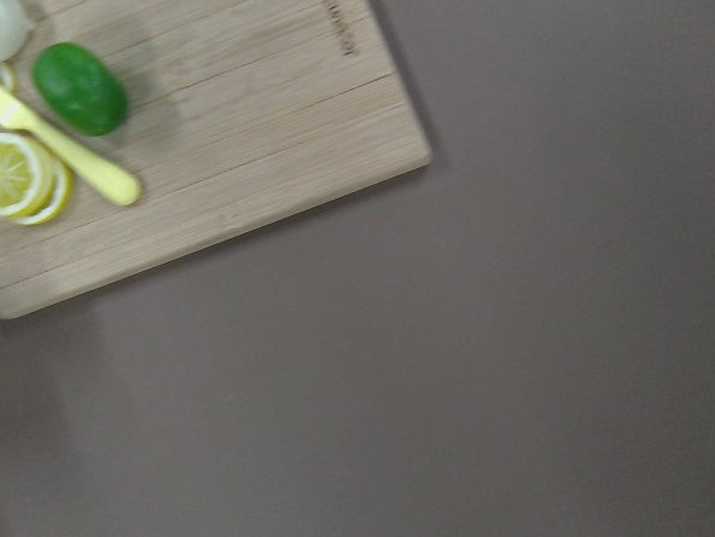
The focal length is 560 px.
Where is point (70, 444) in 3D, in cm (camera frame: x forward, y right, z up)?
(37.6, -19.3, -11.9)

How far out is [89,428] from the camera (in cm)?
37.6

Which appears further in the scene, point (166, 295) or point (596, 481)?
point (166, 295)

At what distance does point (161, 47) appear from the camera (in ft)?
1.275

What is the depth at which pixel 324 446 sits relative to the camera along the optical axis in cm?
36.0

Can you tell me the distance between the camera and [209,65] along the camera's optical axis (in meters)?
0.384

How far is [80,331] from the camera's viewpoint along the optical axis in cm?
38.5

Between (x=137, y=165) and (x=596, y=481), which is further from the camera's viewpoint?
(x=137, y=165)

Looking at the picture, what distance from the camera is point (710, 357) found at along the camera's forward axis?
0.347 meters

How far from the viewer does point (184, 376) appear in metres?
0.372

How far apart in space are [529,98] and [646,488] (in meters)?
0.254

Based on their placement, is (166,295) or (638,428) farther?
(166,295)

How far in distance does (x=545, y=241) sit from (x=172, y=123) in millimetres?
260

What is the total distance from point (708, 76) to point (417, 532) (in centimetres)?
34.3

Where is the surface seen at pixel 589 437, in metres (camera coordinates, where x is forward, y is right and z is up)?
(0.349, 0.143, -0.104)

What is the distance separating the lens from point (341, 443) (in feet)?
1.178

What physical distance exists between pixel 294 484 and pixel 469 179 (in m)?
0.226

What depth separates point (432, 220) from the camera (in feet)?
1.204

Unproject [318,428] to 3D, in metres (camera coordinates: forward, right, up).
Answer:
(0.361, -0.025, -0.103)

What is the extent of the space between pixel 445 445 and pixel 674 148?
0.237 meters

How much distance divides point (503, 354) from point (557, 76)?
0.184m
